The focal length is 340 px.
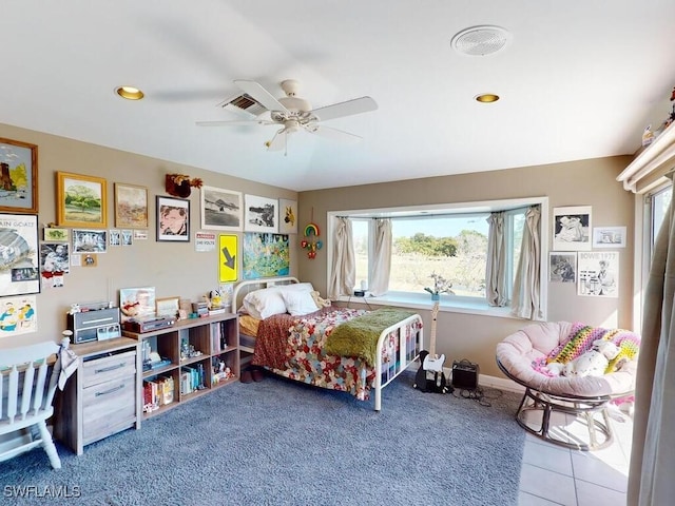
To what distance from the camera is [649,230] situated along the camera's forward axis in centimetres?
287

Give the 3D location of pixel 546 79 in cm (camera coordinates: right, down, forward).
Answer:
(131, -109, 212)

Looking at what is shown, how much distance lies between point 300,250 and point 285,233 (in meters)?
0.36

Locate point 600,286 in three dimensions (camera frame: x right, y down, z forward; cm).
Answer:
(242, 31, 312)

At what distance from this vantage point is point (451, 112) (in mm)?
2646

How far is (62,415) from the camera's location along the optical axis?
2.49 meters

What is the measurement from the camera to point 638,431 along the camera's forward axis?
1.17 meters

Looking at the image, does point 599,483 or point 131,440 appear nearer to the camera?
point 599,483

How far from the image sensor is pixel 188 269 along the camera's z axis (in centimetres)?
351

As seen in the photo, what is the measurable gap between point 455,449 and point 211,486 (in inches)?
66.3

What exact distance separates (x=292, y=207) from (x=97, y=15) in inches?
128

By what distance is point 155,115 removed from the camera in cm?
261

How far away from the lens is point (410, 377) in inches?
151

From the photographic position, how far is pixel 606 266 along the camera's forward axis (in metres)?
3.09

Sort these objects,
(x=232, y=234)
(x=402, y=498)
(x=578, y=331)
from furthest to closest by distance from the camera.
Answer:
(x=232, y=234), (x=578, y=331), (x=402, y=498)

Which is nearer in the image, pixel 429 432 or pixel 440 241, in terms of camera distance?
pixel 429 432

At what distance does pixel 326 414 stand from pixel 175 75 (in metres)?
2.83

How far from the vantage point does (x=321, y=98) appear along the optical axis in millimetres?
2459

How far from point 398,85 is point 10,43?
219cm

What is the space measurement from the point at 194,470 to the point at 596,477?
8.57 feet

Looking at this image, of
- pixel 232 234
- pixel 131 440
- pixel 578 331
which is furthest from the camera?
pixel 232 234

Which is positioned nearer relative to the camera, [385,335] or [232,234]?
[385,335]

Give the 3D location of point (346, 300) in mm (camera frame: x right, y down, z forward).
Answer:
(121, 650, 4586)
